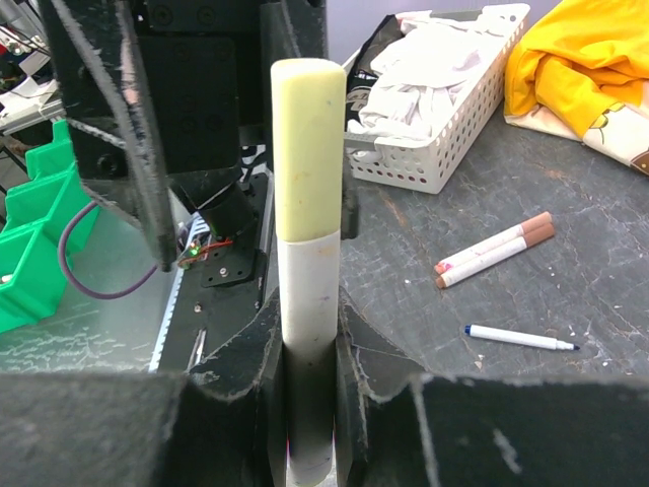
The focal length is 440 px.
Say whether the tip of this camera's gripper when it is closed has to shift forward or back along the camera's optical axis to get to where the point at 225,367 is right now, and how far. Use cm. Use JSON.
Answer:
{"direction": "back", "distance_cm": 7.0}

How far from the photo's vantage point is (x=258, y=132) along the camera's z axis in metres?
0.188

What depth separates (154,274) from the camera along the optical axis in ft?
1.921

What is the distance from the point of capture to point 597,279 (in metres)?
0.381

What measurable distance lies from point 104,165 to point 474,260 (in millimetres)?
353

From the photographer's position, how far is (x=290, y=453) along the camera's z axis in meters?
0.105

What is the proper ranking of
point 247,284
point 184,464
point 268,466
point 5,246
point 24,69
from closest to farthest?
point 184,464 → point 268,466 → point 247,284 → point 5,246 → point 24,69

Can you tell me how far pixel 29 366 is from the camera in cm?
54.8

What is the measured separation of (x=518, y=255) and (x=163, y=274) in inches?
16.95

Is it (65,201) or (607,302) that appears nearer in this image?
(607,302)

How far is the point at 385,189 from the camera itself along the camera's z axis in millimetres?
547

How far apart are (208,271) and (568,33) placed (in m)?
0.498

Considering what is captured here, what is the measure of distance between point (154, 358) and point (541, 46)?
1.822 feet

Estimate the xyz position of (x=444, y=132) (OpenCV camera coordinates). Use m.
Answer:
(0.126, -0.117, 0.463)

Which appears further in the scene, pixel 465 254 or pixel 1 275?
pixel 1 275

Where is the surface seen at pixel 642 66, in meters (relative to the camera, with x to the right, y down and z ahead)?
(0.317, -0.176, 0.439)

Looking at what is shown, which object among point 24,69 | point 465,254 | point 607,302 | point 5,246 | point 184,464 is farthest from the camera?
point 24,69

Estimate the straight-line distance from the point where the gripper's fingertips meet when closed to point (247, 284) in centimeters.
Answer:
37.5

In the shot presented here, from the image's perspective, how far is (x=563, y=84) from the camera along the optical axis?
0.477 m

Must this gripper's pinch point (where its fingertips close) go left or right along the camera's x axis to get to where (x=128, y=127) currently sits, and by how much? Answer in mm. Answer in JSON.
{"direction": "left", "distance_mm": 45}

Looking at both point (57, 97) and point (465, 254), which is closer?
point (465, 254)

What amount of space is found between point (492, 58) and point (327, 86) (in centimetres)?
51.2

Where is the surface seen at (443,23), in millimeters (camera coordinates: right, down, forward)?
(163, -300, 600)

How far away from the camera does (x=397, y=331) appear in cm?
41.3

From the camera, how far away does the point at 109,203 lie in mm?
142

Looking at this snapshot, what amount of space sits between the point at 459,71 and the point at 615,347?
1.100ft

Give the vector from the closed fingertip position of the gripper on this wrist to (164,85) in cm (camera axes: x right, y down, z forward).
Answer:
(-5.3, -7.4, 0.6)
